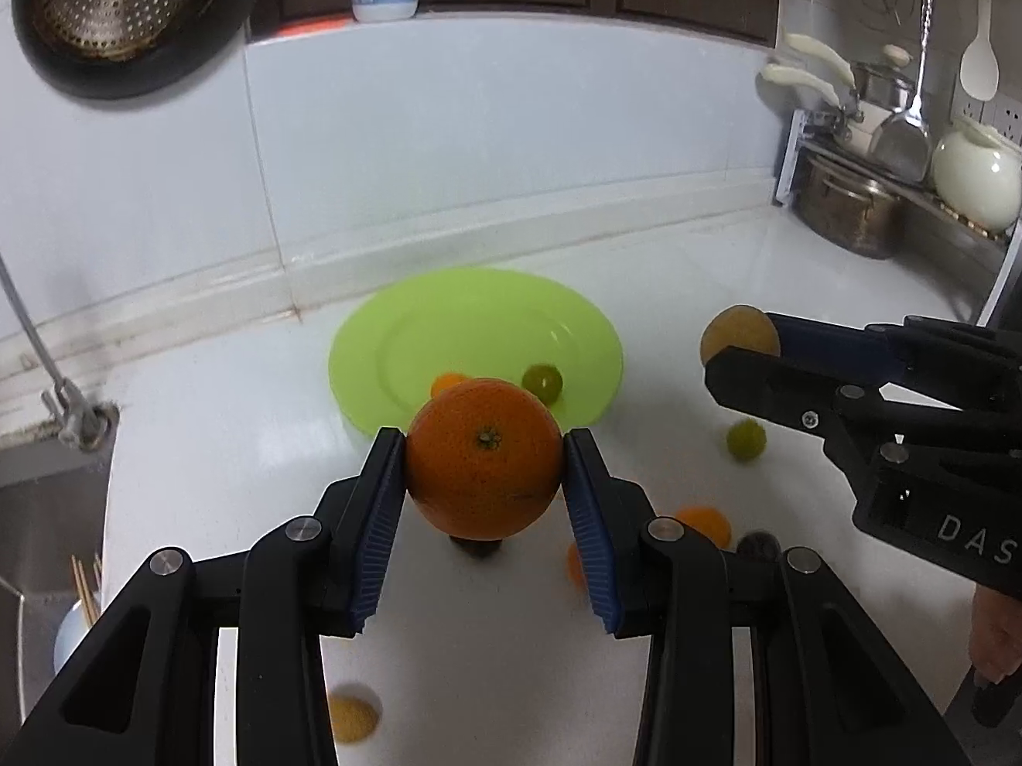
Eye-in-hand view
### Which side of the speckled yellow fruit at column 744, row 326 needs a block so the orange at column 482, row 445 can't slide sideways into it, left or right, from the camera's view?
Left

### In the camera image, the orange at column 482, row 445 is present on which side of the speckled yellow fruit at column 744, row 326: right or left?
Left

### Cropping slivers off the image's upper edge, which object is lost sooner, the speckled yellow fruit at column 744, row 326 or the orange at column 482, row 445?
The speckled yellow fruit

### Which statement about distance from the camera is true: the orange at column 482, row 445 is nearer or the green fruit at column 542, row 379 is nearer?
The orange is nearer

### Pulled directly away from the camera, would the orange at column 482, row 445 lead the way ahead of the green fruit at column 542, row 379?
No

